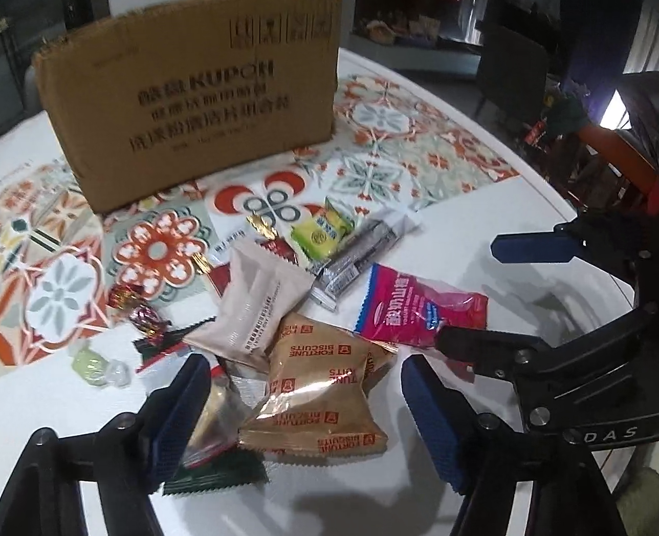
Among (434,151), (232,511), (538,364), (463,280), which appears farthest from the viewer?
(434,151)

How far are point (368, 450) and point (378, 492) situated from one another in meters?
0.03

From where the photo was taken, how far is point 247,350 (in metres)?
0.15

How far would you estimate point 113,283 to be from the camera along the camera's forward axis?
0.18 m

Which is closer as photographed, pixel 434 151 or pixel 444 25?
pixel 434 151

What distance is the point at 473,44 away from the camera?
242.3 centimetres

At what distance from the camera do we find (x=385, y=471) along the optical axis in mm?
139

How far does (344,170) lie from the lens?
0.907 ft

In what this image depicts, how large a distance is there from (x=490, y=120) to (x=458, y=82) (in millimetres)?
1102

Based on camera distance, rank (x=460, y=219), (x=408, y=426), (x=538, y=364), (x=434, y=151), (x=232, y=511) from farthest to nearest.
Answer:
(x=434, y=151), (x=460, y=219), (x=408, y=426), (x=232, y=511), (x=538, y=364)

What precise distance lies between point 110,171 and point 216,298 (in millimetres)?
136

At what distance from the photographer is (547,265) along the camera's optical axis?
0.24 meters

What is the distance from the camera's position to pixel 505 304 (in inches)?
8.22

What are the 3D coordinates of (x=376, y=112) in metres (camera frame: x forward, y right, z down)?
(0.358, 0.061, -0.194)

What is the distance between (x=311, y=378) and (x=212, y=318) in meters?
0.08

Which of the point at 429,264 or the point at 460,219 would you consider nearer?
the point at 429,264

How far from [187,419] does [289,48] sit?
0.24 m

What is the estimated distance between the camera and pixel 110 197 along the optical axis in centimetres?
20.8

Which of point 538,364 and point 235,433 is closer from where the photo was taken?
point 538,364

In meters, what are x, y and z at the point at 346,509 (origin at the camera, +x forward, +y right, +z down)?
(0.125, 0.011, 0.122)

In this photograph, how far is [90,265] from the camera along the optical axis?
191mm

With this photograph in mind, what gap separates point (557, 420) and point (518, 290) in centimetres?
17.0

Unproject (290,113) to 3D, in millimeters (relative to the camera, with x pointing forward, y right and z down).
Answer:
(250, -32, -134)
